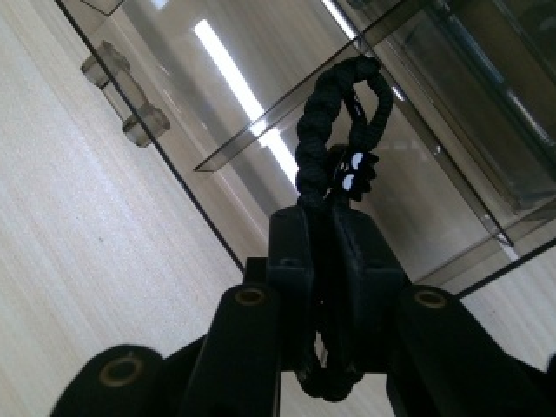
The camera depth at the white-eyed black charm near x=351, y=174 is 9.3 centimetres.
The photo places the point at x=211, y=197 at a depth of 15.5 centimetres.
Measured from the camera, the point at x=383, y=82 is 9.4 centimetres away.
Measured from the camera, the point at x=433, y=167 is 15.1 centimetres away.
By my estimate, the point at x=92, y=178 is 15.7 centimetres from the camera.
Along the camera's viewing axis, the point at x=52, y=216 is 15.7 centimetres out.
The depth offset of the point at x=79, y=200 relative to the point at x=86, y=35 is 4.2 centimetres.
